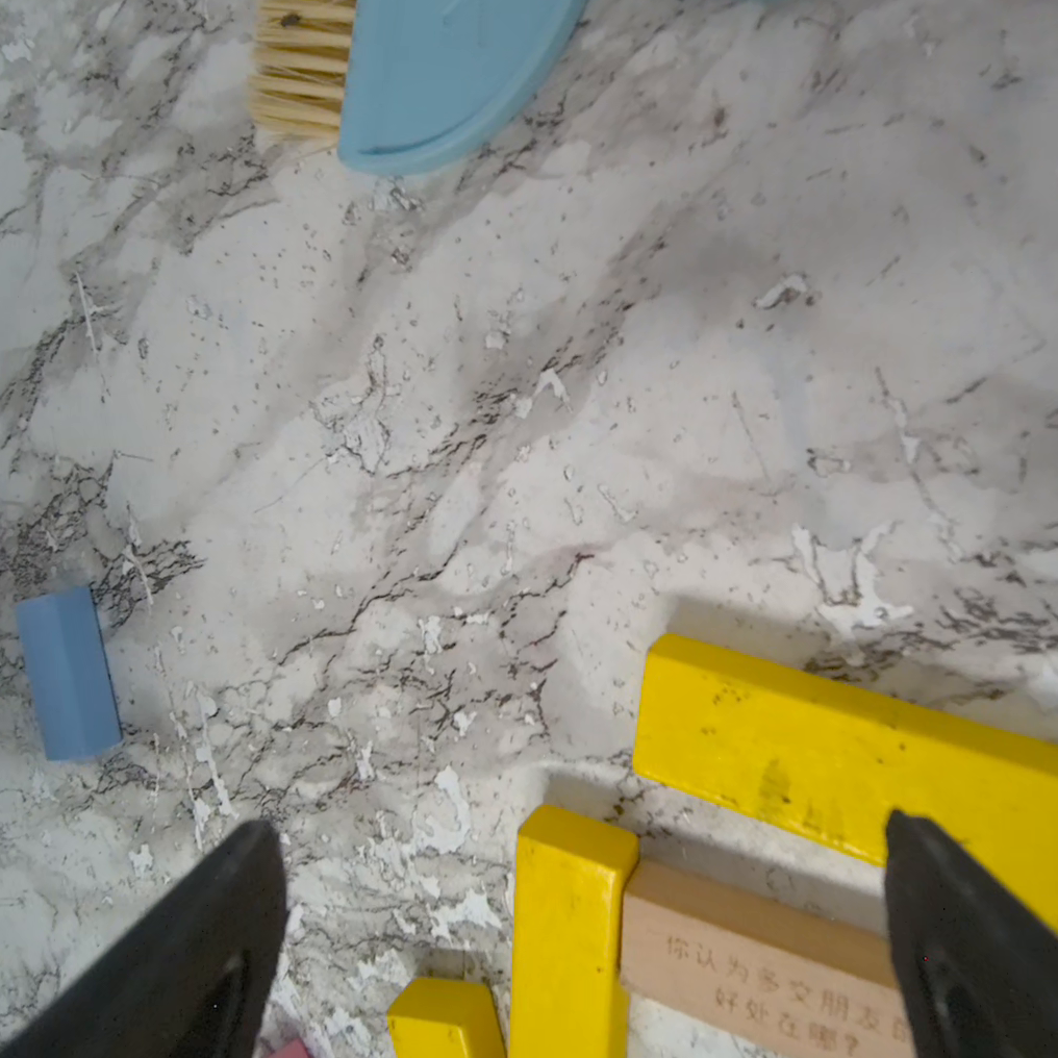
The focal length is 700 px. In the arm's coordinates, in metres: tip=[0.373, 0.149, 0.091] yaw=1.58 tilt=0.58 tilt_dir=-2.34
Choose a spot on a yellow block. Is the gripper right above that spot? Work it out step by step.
Yellow block: pixel (800, 751)
Where the gripper would land: (703, 686)
Error right in the image ≈ 0.021 m
Error up in the image ≈ -0.010 m
Image right, in the arm's axes = (cos(yaw), sin(yaw)) = (cos(1.58), sin(1.58)) = (-0.009, 1.000)
Image up, in the arm's axes = (-sin(yaw), cos(yaw)) = (-1.000, -0.009)
Move = error right × image right + error up × image up = 0.021 × (-0.009, 1.000) + (-0.010) × (-1.000, -0.009) = (0.010, 0.021) m
New position = tip + move = (0.373, 0.149) + (0.010, 0.021) = (0.383, 0.170) m
Distance to move = √(0.010² + 0.021²) = 0.023 m
Lined up (within 0.02 m)? 0.023 ≥ 0.02, so no
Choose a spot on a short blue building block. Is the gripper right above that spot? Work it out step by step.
Short blue building block: pixel (56, 621)
Where the gripper would land: (703, 686)
Error right in the image ≈ -0.250 m
Error up in the image ≈ -0.017 m, ignoring height (the point only appears above the landing spot because of the viewpoint)
Image right, in the arm's axes = (cos(yaw), sin(yaw)) = (cos(1.58), sin(1.58)) = (-0.009, 1.000)
Image up, in the arm's axes = (-sin(yaw), cos(yaw)) = (-1.000, -0.009)
Move = error right × image right + error up × image up = -0.250 × (-0.009, 1.000) + (-0.017) × (-1.000, -0.009) = (0.019, -0.250) m
New position = tip + move = (0.373, 0.149) + (0.019, -0.250) = (0.392, -0.101) m
Distance to move = √(0.019² + (-0.250)²) = 0.251 m
Lined up (within 0.02 m)? 0.251 ≥ 0.02, so no
